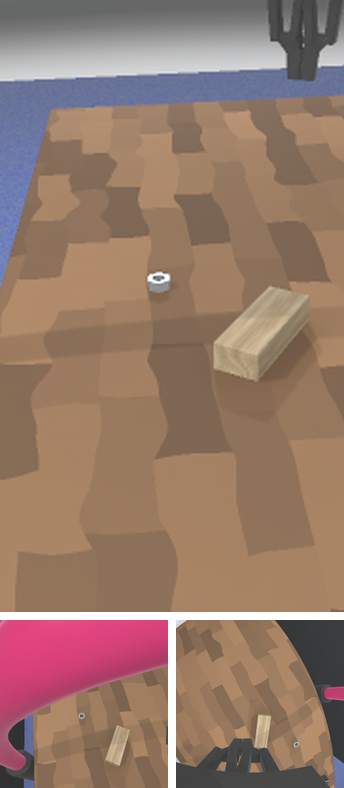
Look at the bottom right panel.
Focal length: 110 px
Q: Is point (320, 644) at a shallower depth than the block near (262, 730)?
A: No
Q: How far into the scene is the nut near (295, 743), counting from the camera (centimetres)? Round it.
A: 45 centimetres
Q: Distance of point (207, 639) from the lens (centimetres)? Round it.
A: 39 centimetres
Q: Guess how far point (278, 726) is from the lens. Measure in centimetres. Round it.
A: 45 centimetres
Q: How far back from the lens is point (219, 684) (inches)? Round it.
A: 16 inches
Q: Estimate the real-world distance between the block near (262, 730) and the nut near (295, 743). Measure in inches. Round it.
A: 7 inches
